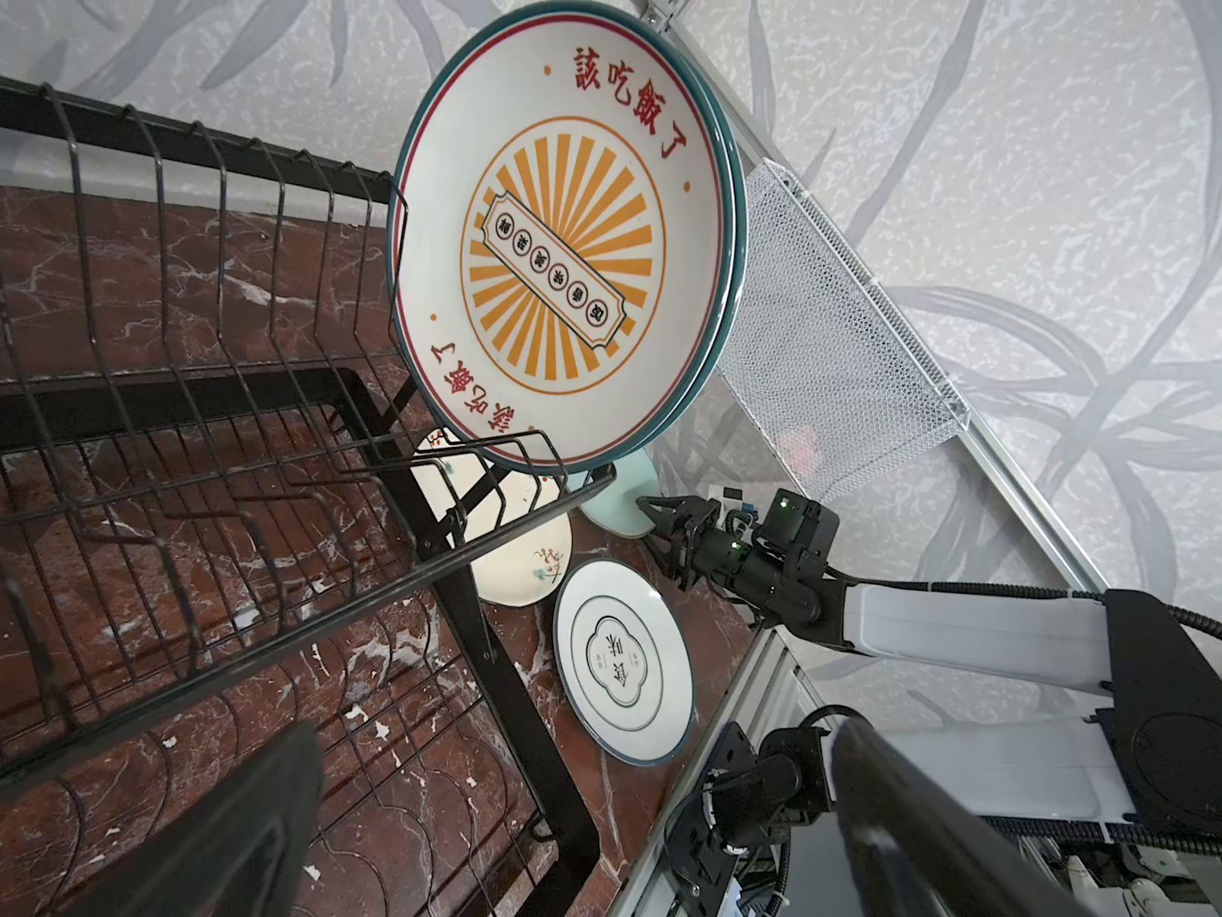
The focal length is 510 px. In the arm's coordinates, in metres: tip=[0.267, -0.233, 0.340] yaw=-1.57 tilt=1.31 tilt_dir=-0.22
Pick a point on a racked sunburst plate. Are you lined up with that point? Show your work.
Racked sunburst plate: pixel (560, 231)
Where the gripper would land, going straight down: (205, 901)
Error right in the picture ≈ 0.001 m
Error up in the picture ≈ 0.226 m
Picture right, in the arm's axes = (cos(yaw), sin(yaw)) = (cos(-1.57), sin(-1.57)) = (0.001, -1.000)
Picture up, in the arm's axes = (-sin(yaw), cos(yaw)) = (1.000, 0.001)
Move = error right · picture right + error up · picture up = 0.001 · (0.001, -1.000) + 0.226 · (1.000, 0.001) = (0.226, -0.001) m
Target = tip + move = (0.267, -0.233) + (0.226, -0.001) = (0.493, -0.234) m
Length of the move = √(0.226² + (-0.001)²) = 0.226 m
Lined up (within 0.02 m)? 0.226 ≥ 0.02, so no
